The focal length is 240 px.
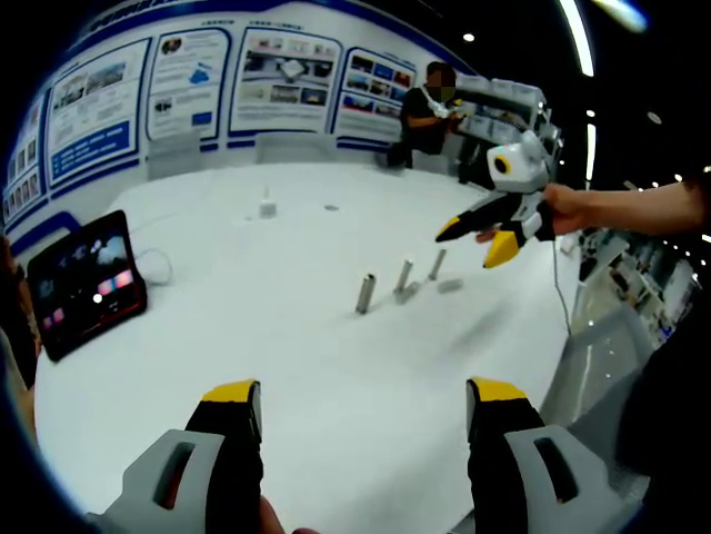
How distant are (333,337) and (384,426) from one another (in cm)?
11.6

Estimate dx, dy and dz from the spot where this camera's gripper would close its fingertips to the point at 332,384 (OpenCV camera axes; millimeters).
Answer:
(-30, 51, 99)

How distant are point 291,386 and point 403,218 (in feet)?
1.693

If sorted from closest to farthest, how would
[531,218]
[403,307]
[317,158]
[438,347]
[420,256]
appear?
[531,218], [438,347], [403,307], [420,256], [317,158]

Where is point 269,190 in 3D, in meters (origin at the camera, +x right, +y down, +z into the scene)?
(-0.264, -0.240, 0.626)

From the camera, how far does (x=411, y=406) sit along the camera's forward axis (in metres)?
0.206

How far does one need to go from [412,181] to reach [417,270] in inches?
32.17

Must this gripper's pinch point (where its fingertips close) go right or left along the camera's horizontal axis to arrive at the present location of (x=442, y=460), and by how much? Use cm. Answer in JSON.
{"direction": "right", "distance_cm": 7.4}

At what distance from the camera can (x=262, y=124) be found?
1628 millimetres

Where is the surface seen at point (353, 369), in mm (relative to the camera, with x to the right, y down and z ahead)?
(-6, 101, 232)

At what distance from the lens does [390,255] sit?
0.438 metres

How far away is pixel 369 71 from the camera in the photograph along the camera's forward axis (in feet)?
5.779

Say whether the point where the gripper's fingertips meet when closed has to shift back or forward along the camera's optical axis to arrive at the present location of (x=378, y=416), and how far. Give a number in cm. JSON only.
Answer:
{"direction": "forward", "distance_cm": 7.7}

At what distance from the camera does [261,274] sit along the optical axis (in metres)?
0.327

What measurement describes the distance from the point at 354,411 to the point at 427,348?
12.2 centimetres

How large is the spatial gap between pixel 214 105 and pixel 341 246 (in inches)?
75.53

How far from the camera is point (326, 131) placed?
2010 mm

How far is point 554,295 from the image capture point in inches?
17.80

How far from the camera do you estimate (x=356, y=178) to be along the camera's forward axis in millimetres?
901

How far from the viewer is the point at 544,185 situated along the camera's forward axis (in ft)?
0.720

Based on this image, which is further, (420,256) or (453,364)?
(420,256)

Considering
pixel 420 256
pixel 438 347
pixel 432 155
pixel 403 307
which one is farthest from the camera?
pixel 432 155

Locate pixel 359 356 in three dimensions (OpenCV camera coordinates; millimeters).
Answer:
(0, 92, 248)

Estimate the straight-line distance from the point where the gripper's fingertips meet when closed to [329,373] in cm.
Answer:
12.2

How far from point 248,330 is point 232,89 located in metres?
2.065

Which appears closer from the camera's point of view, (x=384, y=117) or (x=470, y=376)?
(x=470, y=376)

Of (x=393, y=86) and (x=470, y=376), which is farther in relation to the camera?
(x=393, y=86)
